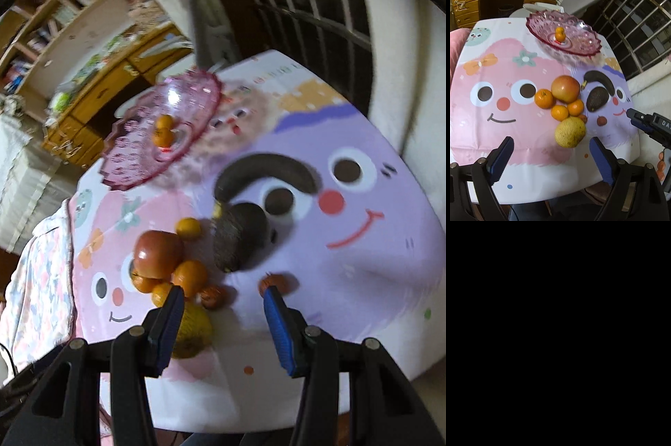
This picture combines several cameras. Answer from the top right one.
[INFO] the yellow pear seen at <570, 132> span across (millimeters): 72
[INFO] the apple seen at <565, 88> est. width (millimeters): 65
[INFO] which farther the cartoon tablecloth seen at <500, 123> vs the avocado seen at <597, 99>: avocado
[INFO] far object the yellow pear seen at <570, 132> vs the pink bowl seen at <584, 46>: pink bowl
